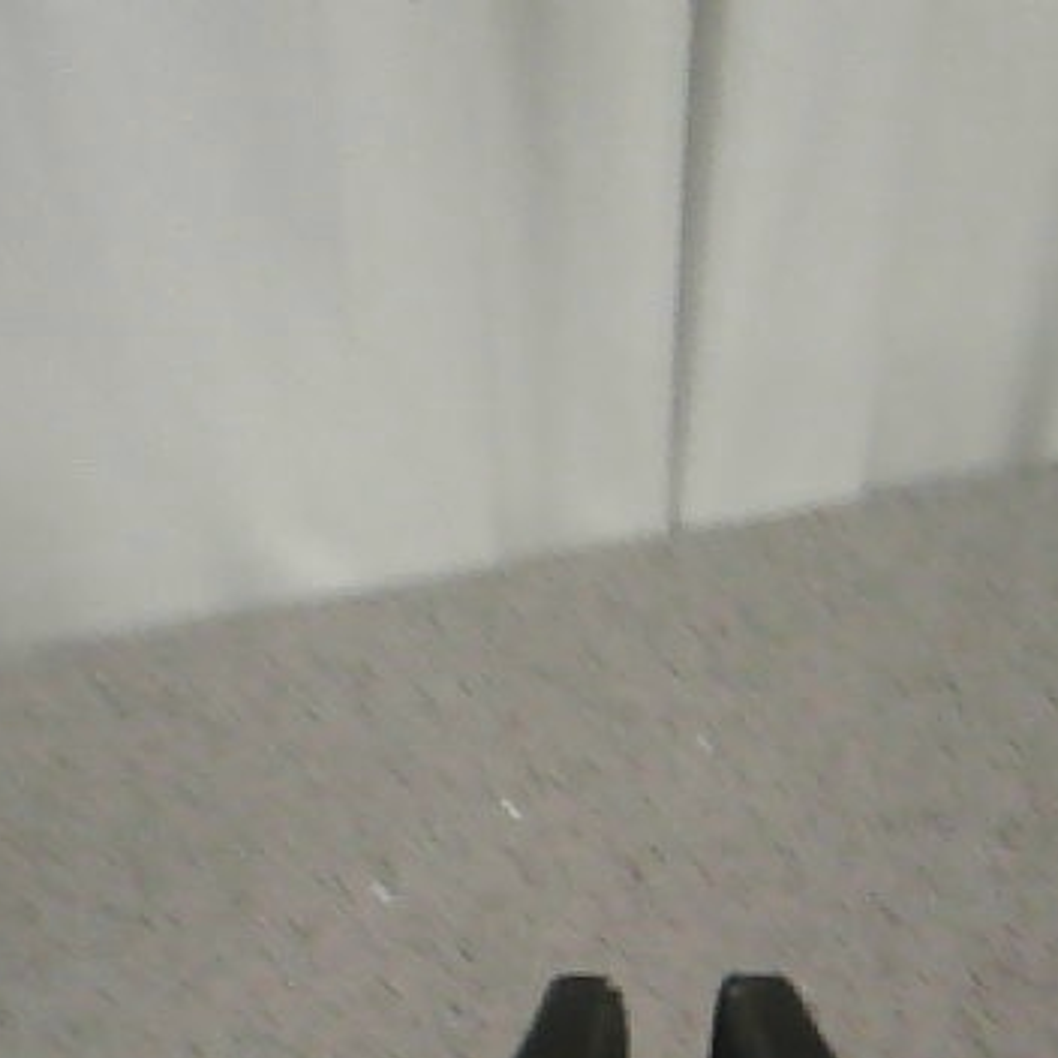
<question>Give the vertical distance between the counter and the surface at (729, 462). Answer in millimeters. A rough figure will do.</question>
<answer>~29 mm</answer>
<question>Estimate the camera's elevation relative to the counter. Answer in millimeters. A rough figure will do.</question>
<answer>~330 mm</answer>
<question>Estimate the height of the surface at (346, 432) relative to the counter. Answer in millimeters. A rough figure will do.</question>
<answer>~64 mm</answer>
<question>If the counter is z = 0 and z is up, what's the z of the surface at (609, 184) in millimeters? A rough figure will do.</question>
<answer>~145 mm</answer>
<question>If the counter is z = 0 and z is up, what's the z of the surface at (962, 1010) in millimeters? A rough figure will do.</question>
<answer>~0 mm</answer>
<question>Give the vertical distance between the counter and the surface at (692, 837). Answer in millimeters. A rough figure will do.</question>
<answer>~0 mm</answer>
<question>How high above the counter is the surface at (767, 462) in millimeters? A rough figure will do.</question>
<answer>~26 mm</answer>
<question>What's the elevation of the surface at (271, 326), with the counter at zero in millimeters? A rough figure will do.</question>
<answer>~105 mm</answer>
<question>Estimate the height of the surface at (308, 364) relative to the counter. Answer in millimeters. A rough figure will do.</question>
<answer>~91 mm</answer>
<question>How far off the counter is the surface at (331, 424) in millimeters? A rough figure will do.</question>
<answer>~67 mm</answer>
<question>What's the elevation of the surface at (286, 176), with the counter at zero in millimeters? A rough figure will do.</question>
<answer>~152 mm</answer>
